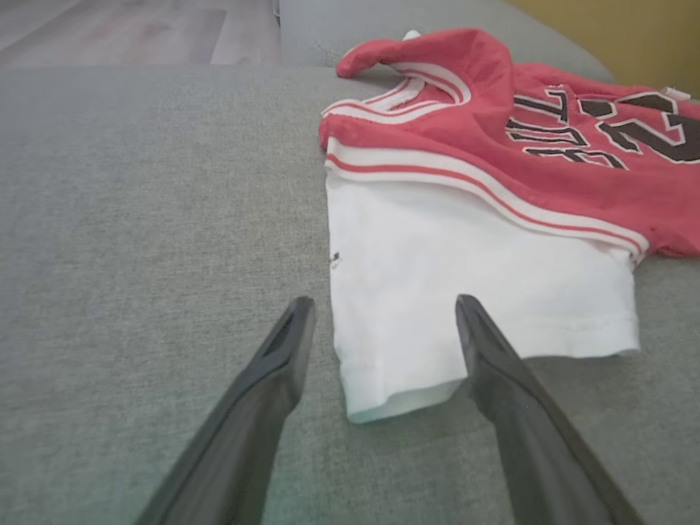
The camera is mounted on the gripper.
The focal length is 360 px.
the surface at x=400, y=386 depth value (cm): 11
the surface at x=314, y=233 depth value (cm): 16
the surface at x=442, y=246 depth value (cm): 16
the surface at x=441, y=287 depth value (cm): 14
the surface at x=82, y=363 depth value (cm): 12
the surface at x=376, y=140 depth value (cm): 18
